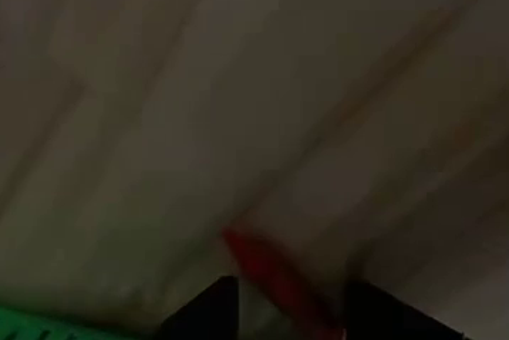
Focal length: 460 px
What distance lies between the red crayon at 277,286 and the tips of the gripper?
1 cm
